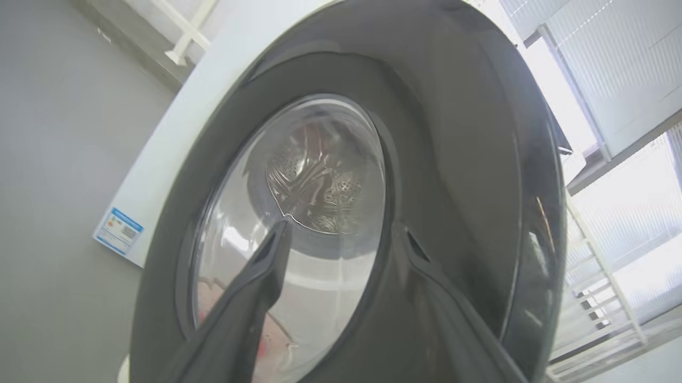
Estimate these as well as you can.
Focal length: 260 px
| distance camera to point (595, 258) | 151.4 centimeters |
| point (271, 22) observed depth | 33.8 centimeters |
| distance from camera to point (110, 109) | 78.4 centimeters |
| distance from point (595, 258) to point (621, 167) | 56.7 centimeters |
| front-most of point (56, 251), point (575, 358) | Point (56, 251) |
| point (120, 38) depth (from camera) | 95.5 centimeters |
